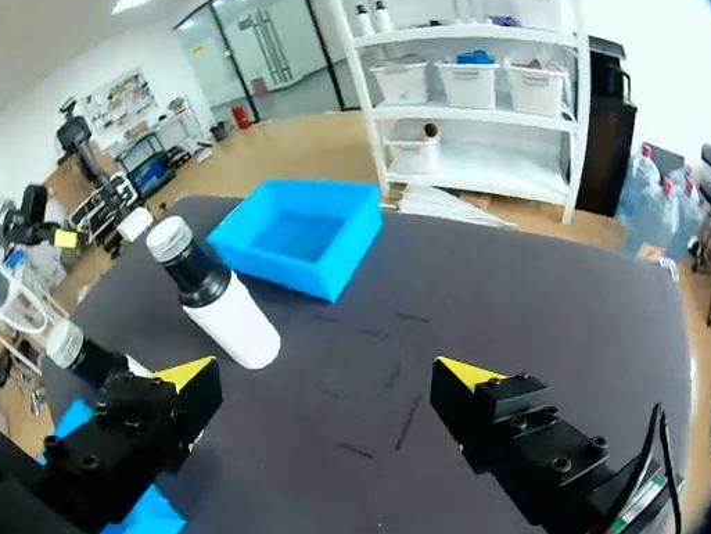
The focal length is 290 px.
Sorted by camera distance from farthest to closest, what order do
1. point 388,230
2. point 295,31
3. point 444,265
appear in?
point 295,31, point 388,230, point 444,265

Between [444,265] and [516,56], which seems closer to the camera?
[444,265]

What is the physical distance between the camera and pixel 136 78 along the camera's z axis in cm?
278.5

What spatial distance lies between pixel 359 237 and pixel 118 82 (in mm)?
4840

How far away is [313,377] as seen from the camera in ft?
1.011

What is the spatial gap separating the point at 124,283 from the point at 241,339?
48.9 centimetres

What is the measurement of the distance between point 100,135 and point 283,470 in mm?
4685

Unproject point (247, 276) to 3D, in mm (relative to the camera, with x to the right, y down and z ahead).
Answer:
(-173, 16, 449)

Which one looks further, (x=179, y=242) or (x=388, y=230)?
(x=388, y=230)

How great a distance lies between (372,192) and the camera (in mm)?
398

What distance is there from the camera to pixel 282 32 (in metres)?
2.777

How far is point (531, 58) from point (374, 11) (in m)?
0.876

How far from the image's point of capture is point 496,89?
1231 mm

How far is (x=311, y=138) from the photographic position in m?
2.928

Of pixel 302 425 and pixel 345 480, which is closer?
pixel 345 480

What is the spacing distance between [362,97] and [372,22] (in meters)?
0.451

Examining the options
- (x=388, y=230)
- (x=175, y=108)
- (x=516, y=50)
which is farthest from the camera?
(x=175, y=108)

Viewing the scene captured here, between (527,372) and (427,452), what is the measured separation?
131mm

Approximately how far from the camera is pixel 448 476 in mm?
208

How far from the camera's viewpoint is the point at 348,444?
24.9 centimetres

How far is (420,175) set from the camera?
159.8 cm

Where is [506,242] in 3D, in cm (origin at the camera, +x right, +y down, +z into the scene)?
(21.5, -3.4, 37.7)

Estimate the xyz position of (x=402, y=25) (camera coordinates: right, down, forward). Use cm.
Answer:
(30.2, -140.7, 127.0)
